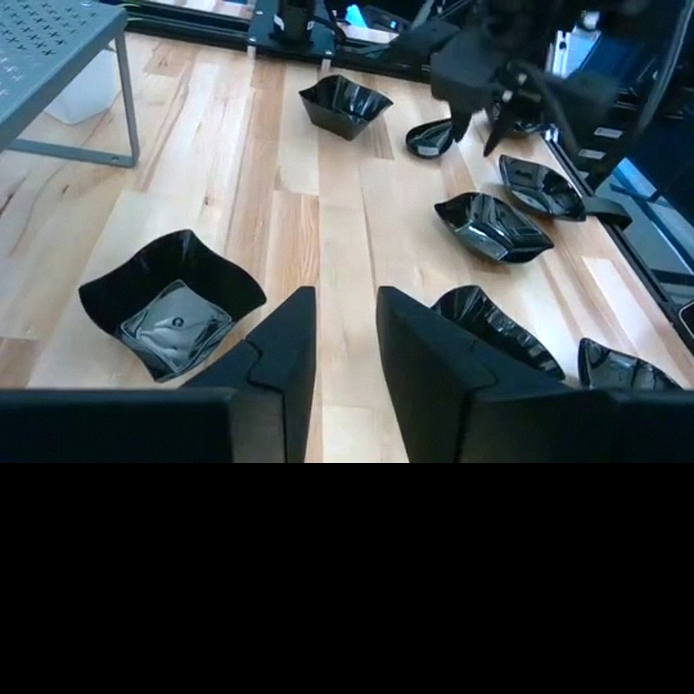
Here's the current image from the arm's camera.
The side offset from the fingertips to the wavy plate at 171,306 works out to 106 millimetres left.
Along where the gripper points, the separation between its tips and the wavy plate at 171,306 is 154 millimetres.
